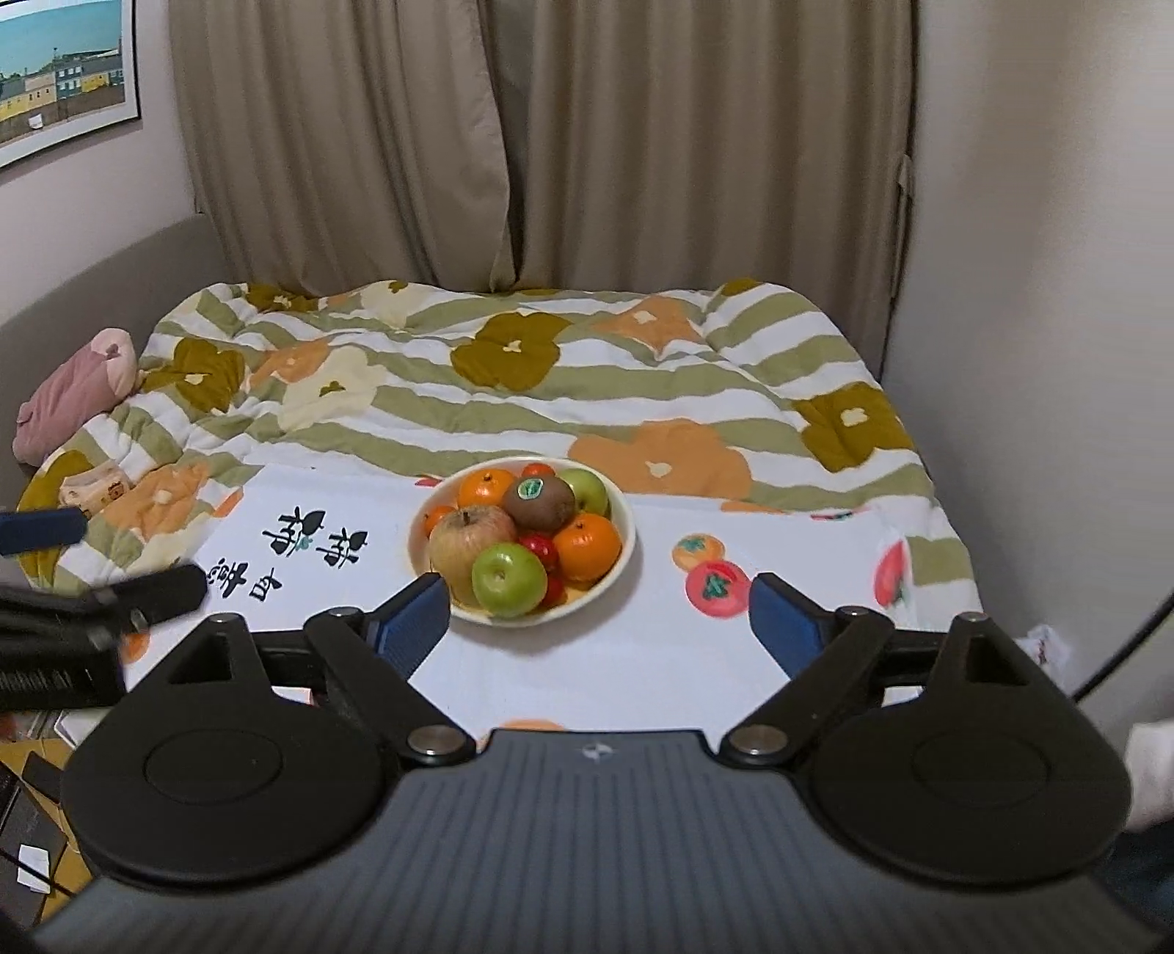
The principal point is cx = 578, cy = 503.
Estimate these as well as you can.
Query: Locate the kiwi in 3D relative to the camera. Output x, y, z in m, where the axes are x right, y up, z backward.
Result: (-0.042, -0.039, -0.426)
